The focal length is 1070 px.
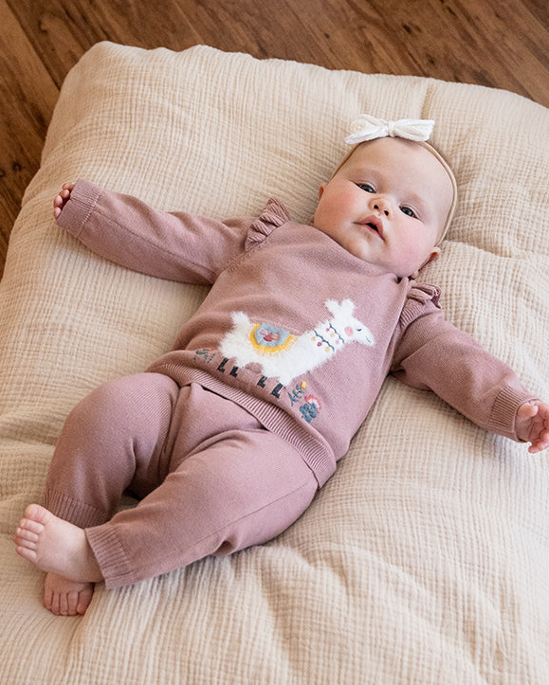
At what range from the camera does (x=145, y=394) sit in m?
1.17

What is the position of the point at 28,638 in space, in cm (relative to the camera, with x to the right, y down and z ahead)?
(-25, 30, 108)

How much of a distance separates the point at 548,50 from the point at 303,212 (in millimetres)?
637

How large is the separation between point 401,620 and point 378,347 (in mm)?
320

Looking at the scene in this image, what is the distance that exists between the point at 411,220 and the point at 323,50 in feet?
2.05

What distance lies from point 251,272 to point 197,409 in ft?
0.71

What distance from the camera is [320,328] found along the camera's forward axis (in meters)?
1.23

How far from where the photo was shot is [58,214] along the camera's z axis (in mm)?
1326

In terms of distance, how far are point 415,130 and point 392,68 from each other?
0.47 m

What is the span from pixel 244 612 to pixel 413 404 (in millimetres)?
329

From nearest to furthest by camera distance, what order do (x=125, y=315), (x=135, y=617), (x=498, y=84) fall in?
(x=135, y=617) → (x=125, y=315) → (x=498, y=84)

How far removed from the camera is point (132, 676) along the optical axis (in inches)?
41.0

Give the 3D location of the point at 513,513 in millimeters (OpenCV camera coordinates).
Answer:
(262, 188, 1177)

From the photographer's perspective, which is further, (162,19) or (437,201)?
(162,19)

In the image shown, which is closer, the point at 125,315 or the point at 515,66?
the point at 125,315

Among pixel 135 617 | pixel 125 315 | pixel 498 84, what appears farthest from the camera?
pixel 498 84

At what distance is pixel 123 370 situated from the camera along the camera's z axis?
130 centimetres

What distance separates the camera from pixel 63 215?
132 centimetres

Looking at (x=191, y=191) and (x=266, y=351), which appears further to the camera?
(x=191, y=191)

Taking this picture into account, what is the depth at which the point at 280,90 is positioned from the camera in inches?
59.9

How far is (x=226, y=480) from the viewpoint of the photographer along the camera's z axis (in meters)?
1.09

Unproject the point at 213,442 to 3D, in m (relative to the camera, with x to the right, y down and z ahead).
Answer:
(-0.06, 0.11, 1.15)

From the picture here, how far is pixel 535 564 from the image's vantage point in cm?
115
